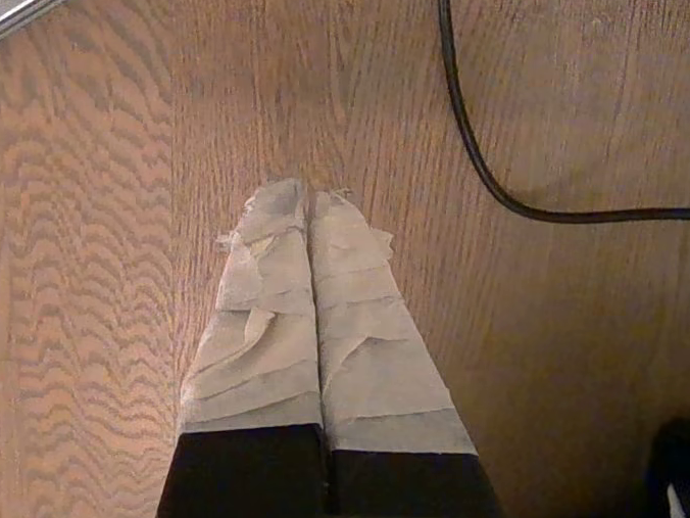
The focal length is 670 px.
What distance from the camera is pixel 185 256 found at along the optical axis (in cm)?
53.8

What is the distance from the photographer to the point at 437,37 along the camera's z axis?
50.3cm

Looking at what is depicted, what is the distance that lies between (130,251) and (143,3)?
0.20 meters

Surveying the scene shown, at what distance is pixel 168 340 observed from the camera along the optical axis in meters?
0.56

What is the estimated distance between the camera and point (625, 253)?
0.57 m

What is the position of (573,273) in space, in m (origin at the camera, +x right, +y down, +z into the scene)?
(0.181, 0.011, 0.575)

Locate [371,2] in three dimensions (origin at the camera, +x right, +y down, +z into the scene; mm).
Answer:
(17, -189, 489)

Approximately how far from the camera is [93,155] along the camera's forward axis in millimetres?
504

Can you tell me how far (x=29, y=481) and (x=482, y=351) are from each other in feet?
1.42

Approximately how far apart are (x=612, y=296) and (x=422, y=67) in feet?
0.82

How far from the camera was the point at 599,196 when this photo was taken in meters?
0.56

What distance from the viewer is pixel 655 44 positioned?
52.3 centimetres

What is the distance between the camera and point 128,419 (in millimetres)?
581

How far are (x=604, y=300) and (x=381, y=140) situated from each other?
9.11 inches

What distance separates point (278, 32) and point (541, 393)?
379 millimetres

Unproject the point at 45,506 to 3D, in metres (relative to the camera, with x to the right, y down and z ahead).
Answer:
(-0.288, 0.239, 0.603)

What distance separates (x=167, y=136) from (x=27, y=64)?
123 millimetres

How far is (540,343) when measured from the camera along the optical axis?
0.59m
